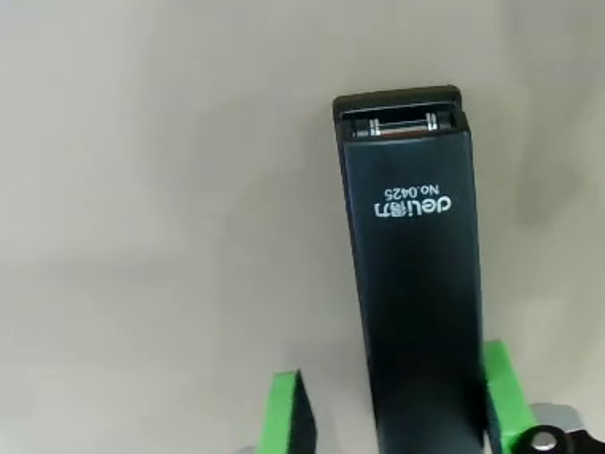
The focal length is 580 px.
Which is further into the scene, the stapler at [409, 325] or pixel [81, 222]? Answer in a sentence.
From the camera's viewpoint, the farther of the stapler at [409, 325] and pixel [81, 222] is pixel [81, 222].
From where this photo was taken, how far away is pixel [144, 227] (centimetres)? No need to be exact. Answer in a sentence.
From the lens, pixel [144, 227] is about 17 centimetres away.
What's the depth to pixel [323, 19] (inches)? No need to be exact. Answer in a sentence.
Pixel [323, 19] has a depth from the camera of 5 inches.
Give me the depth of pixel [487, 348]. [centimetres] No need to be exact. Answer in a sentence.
Along the camera's viewing axis, pixel [487, 348] is 14 centimetres out.
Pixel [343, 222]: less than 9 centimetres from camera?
no
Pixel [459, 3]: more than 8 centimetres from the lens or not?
yes
